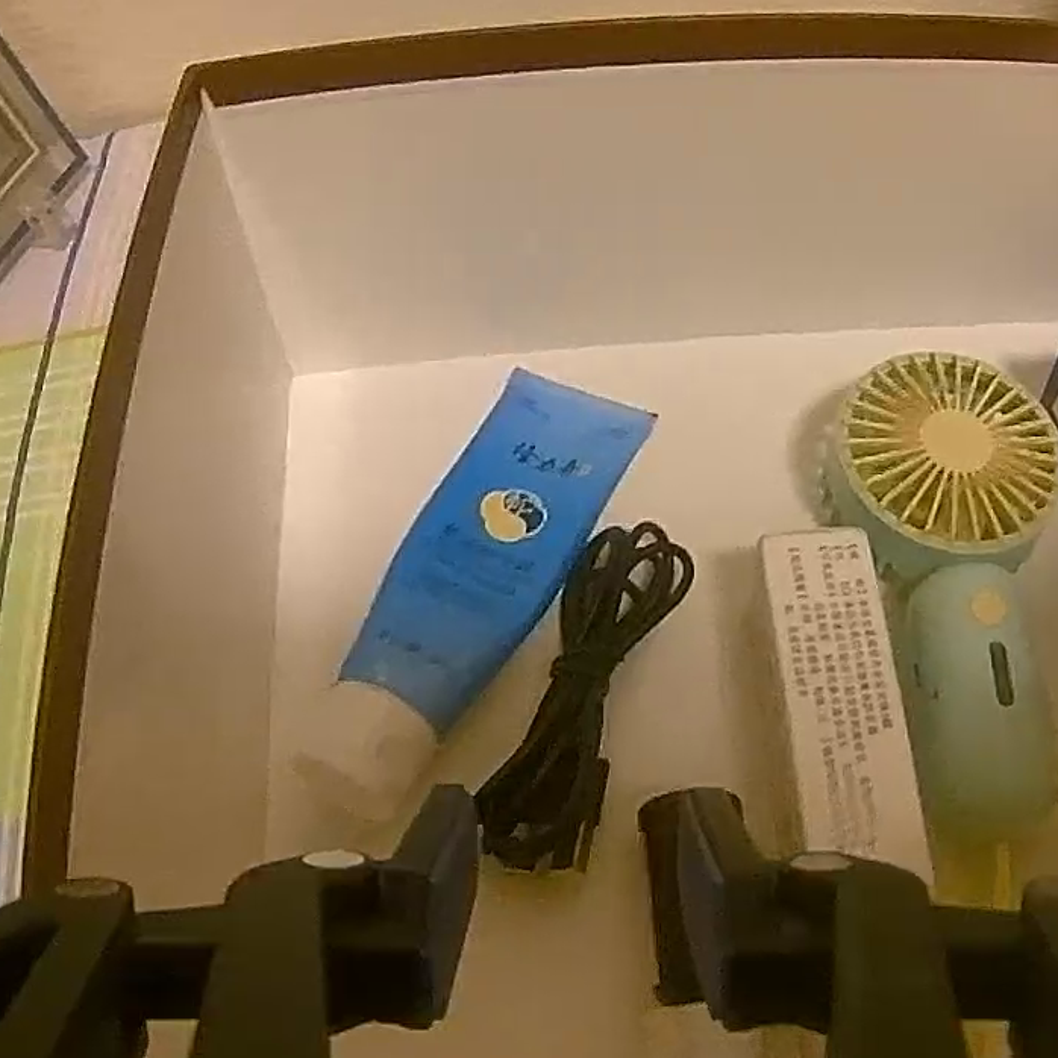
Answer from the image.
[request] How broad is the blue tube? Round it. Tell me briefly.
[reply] 4 cm or so.
